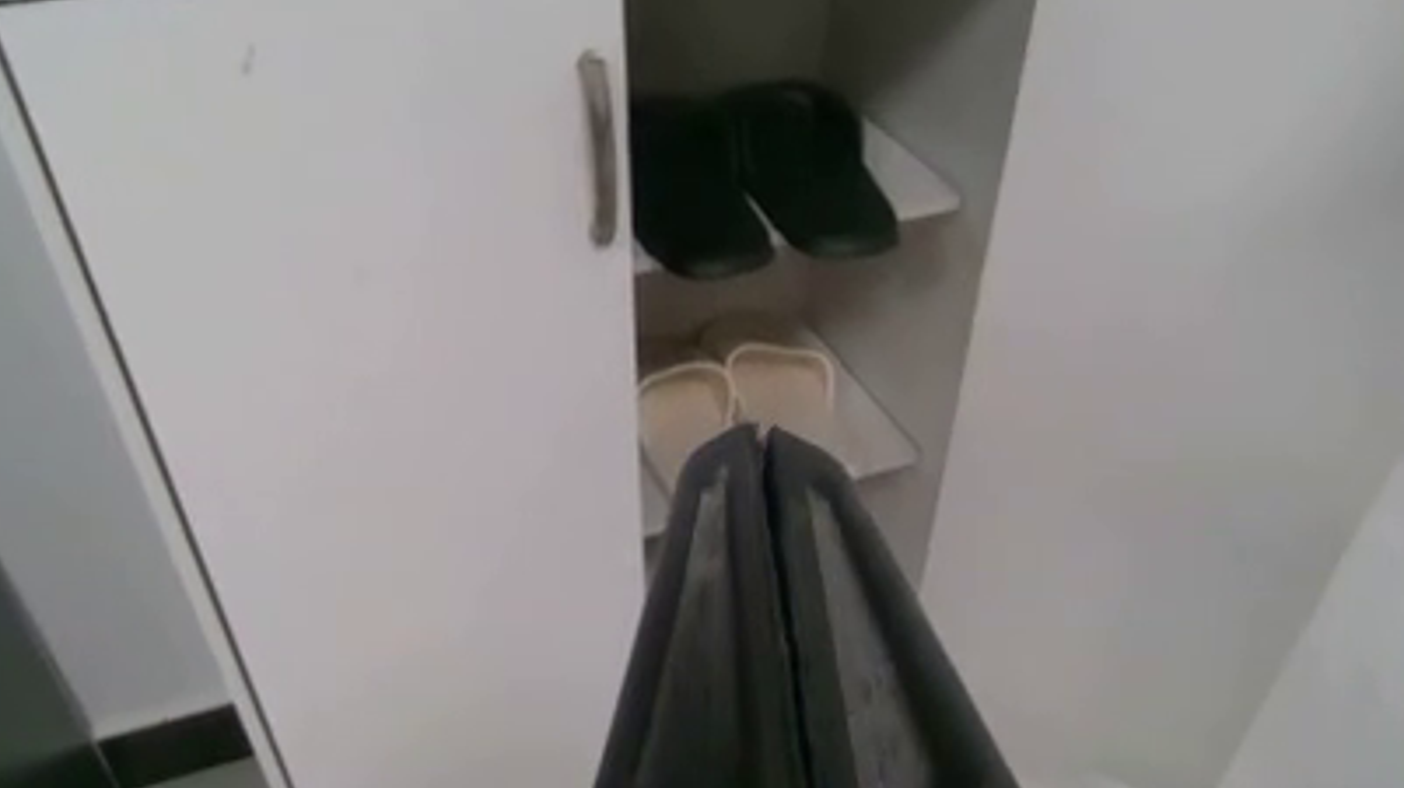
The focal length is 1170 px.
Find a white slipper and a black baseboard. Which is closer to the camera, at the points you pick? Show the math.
White slipper: pixel (779, 365), depth ≈ 85.2 cm
Black baseboard: pixel (194, 744), depth ≈ 101.9 cm
Compare the depths: 85.2 < 101.9
Answer: white slipper
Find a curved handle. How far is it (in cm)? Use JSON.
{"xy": [589, 61], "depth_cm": 48.5}
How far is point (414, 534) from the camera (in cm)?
61.9
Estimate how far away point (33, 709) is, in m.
0.845
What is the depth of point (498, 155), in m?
0.501
